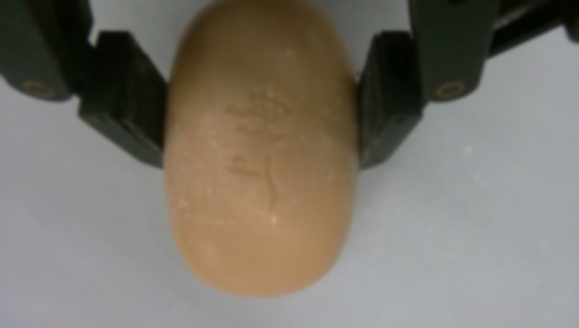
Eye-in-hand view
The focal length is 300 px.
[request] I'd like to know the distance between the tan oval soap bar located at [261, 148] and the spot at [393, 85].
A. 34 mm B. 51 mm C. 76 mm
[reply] A. 34 mm
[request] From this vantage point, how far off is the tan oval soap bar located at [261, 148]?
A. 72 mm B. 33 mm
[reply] A. 72 mm
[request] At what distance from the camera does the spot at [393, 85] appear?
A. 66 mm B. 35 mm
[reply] A. 66 mm
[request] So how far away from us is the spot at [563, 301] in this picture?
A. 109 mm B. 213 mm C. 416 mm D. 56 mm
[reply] A. 109 mm
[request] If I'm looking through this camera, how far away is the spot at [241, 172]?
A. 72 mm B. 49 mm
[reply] A. 72 mm
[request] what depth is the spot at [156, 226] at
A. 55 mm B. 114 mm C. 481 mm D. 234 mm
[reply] B. 114 mm
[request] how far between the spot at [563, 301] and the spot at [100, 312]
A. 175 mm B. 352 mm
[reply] A. 175 mm
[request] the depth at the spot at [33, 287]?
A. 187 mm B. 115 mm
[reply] B. 115 mm
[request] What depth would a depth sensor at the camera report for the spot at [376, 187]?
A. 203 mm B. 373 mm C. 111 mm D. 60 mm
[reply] C. 111 mm
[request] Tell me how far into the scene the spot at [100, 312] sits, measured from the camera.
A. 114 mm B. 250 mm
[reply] A. 114 mm
